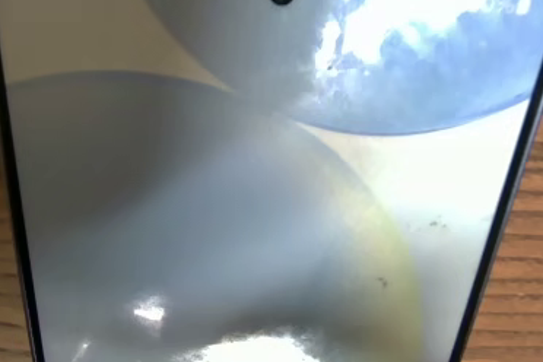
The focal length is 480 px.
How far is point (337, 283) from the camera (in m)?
0.078
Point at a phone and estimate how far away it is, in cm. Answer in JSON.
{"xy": [269, 127], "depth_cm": 6.8}
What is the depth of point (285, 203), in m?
0.072
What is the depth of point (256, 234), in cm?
7.4
